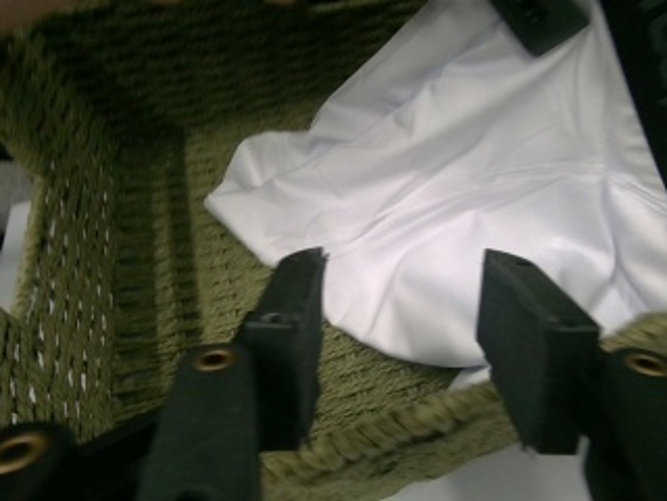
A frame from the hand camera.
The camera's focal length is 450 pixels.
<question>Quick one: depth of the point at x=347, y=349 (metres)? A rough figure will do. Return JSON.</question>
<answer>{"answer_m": 0.24}</answer>
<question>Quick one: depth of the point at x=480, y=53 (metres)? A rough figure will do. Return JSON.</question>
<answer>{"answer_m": 0.21}</answer>
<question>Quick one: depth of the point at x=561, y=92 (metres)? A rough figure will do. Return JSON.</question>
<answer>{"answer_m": 0.20}</answer>
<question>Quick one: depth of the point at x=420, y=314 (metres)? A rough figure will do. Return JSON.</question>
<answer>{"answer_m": 0.22}</answer>
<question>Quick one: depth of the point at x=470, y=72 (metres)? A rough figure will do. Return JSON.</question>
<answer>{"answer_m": 0.21}</answer>
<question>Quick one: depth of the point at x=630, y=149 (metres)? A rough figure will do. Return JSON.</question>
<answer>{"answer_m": 0.20}</answer>
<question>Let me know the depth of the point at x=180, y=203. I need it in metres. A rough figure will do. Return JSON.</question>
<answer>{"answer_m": 0.29}</answer>
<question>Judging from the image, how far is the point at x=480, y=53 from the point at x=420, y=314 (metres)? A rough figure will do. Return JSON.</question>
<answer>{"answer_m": 0.13}</answer>
